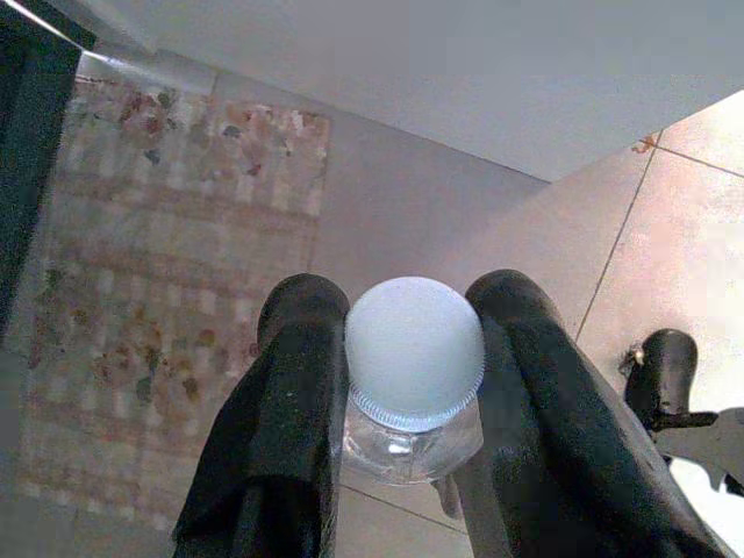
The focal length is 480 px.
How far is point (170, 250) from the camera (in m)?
0.681
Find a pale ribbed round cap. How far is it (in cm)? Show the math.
Pixel: (414, 355)
Edges: (406, 277), (423, 430)
Size in pixels = sqrt((423 - 406)^2 + (430 - 277)^2) = 154 px
Real size ≈ 2.9 cm
Distance from the camera = focal length * real size / size in pixels = 480 * 2.9 / 154 = 9.0 cm
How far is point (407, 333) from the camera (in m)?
0.084
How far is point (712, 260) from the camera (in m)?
0.629
